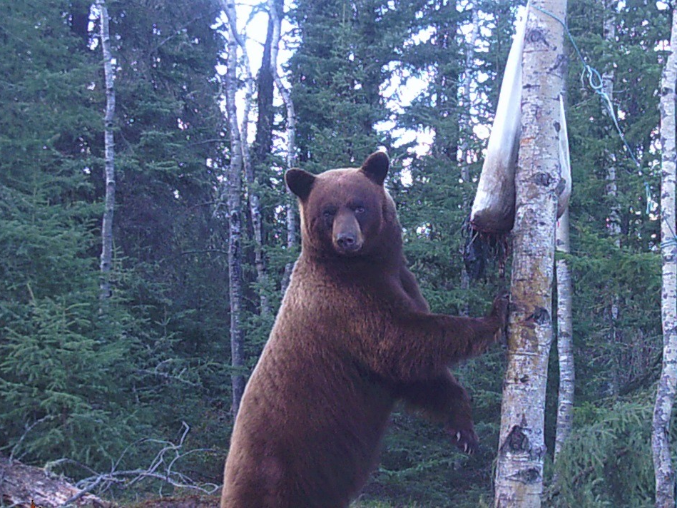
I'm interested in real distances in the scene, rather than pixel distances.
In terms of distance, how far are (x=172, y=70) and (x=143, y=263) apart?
508 cm

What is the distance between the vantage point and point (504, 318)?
133 inches

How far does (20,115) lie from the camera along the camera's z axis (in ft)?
40.0

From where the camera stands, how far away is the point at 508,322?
10.9ft

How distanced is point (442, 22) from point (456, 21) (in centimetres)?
31

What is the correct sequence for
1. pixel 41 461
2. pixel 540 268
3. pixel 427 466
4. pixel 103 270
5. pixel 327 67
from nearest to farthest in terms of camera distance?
pixel 540 268 → pixel 41 461 → pixel 427 466 → pixel 103 270 → pixel 327 67

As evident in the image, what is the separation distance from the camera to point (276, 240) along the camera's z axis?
17.6 m

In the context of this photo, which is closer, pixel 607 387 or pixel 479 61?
pixel 607 387

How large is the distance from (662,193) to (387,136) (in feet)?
28.4

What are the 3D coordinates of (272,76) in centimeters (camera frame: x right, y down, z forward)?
(-153, -413, 1743)

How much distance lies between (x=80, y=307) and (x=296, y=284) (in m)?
7.82

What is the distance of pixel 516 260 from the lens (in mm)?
3276

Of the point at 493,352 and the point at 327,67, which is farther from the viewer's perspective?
the point at 327,67

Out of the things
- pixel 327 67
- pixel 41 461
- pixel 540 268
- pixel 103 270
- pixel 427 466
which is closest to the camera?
pixel 540 268

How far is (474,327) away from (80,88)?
1197cm

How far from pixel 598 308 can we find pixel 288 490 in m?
8.94

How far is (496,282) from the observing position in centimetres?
984

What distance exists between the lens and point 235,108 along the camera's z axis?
1584cm

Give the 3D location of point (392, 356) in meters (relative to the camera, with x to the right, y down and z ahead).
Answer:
(0.27, 0.51, 3.74)

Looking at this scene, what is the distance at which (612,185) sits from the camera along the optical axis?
12547mm

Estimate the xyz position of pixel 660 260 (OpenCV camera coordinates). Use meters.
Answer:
(3.53, 0.07, 8.23)

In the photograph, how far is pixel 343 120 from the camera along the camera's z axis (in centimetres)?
1355

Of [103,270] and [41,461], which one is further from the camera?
[103,270]
